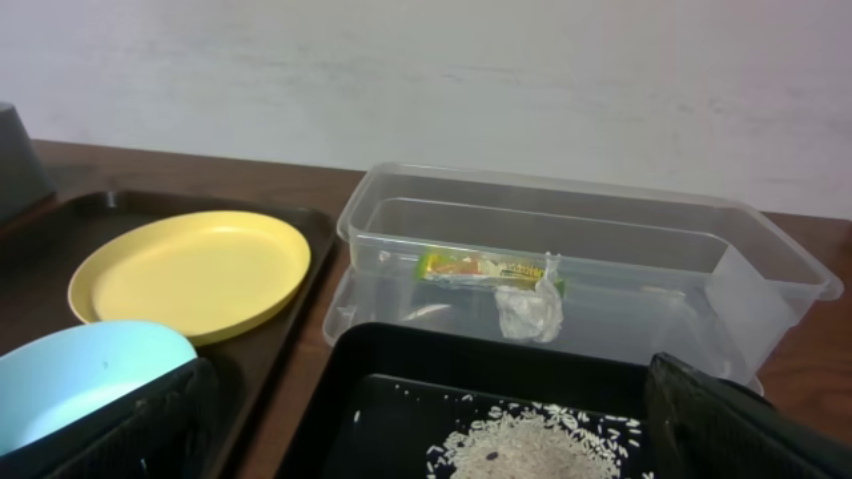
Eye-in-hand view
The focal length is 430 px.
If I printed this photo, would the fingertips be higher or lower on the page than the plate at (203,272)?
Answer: In the photo, the fingertips appear lower than the plate at (203,272).
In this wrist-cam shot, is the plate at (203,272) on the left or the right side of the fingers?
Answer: That's left.
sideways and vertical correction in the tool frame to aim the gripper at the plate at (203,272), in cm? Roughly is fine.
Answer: It's 20 cm left and 12 cm down in the gripper's frame.
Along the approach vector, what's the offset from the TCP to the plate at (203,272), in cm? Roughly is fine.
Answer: 26 cm or so.
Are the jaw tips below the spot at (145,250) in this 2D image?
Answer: Yes.
